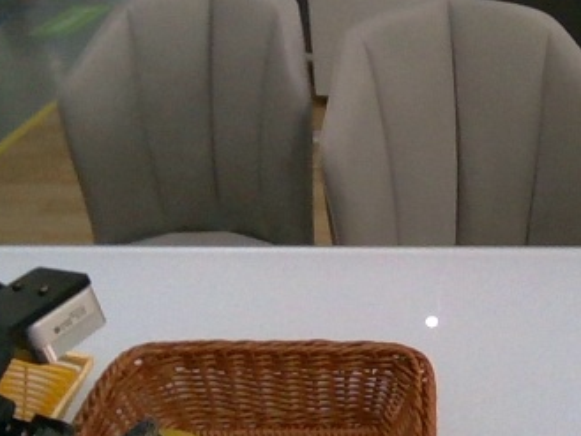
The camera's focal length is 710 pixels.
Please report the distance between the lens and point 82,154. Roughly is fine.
132 centimeters
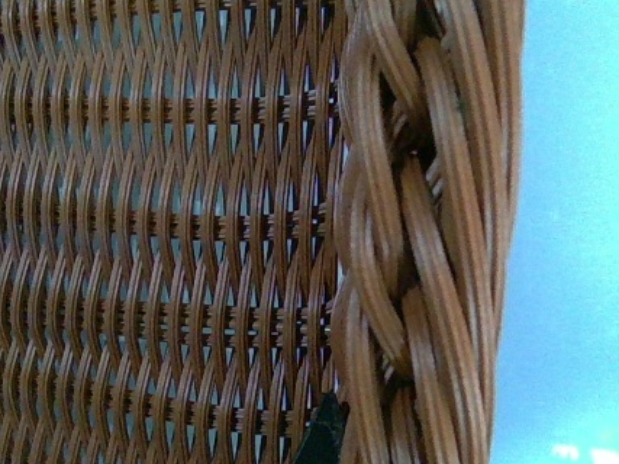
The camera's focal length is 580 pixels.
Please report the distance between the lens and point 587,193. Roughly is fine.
12 centimeters
